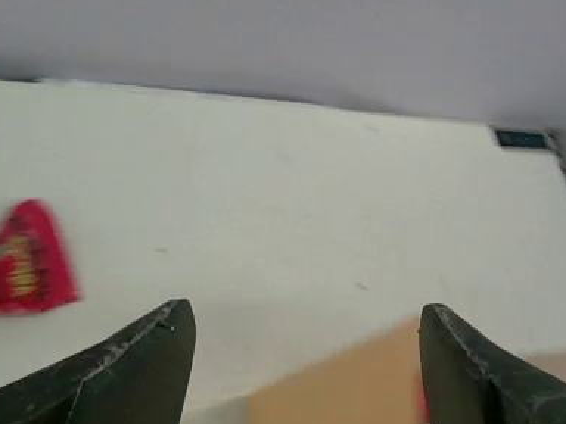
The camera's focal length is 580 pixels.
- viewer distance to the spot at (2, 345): 18 in
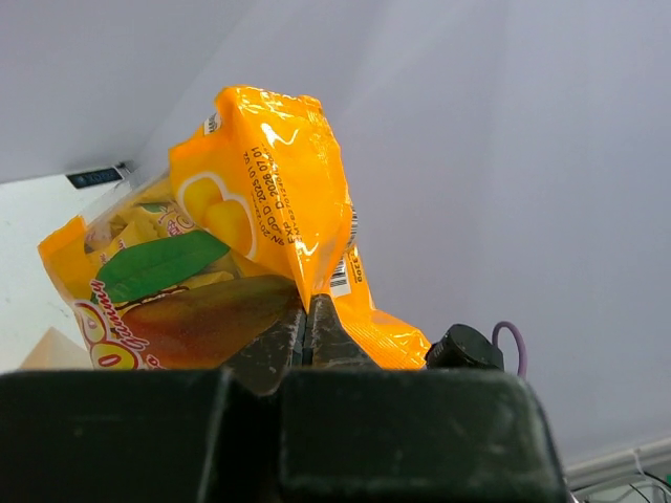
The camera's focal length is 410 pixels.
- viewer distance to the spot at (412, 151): 27 in
